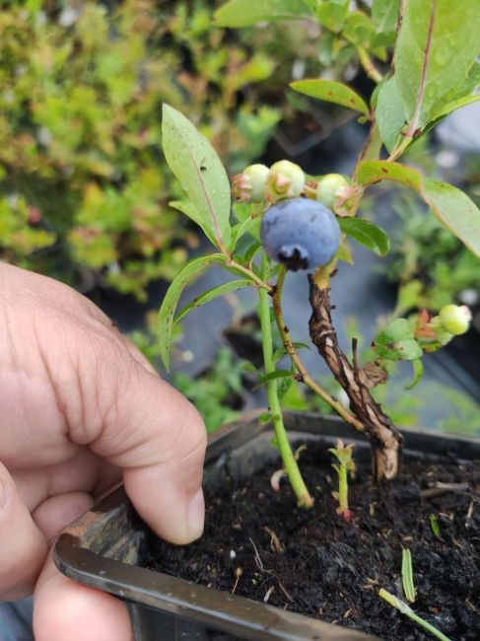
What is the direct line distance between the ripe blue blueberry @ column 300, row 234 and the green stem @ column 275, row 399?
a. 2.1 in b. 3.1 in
b.

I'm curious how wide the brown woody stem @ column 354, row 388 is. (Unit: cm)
0.5 cm

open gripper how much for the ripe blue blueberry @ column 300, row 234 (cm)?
1.6 cm

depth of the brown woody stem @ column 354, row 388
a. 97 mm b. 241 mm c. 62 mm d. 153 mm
b.

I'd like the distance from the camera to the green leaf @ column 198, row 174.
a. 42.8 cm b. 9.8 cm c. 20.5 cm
c.

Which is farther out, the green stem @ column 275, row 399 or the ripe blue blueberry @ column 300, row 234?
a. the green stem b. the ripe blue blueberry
a.

